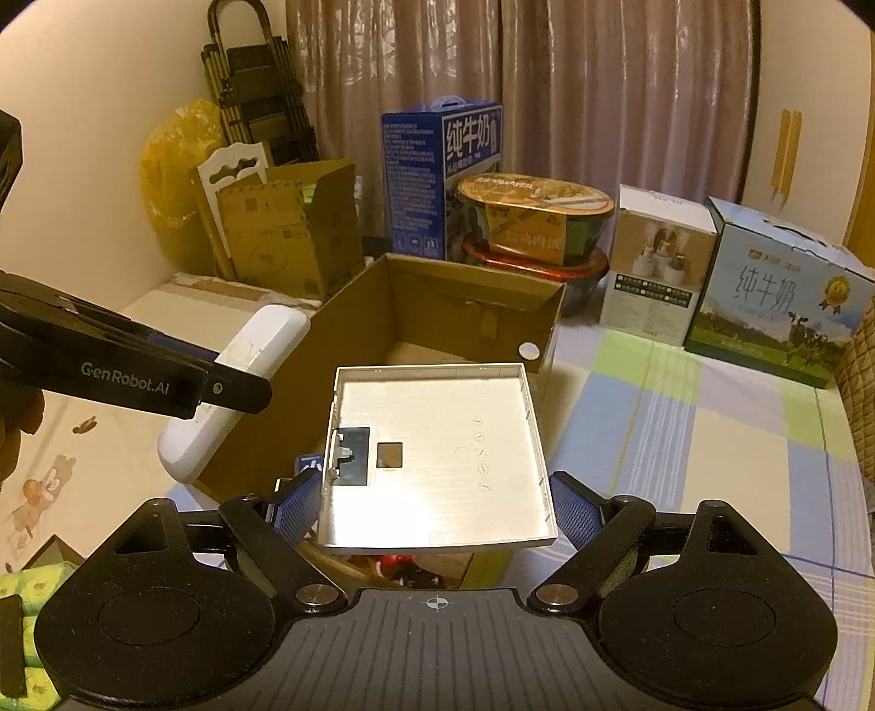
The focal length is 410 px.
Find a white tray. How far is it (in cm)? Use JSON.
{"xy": [469, 484], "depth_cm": 14.2}
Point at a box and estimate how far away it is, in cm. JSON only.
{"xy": [663, 235], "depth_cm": 42.6}
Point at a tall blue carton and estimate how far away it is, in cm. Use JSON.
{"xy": [436, 144], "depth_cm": 45.7}
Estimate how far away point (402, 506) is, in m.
0.14
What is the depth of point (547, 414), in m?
0.44
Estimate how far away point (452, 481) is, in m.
0.14
